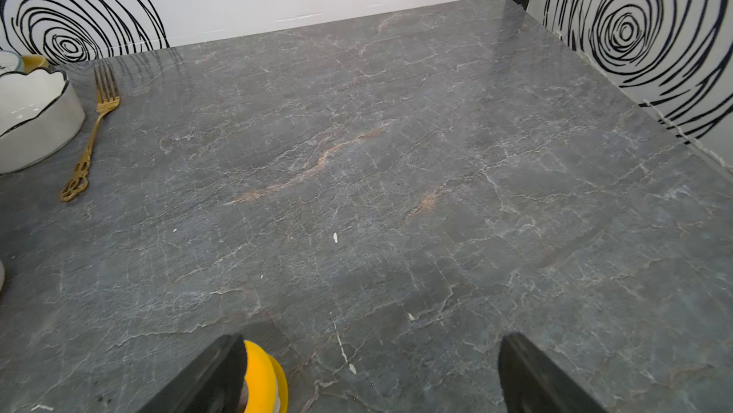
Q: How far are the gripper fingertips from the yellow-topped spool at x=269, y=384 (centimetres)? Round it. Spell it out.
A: ten centimetres
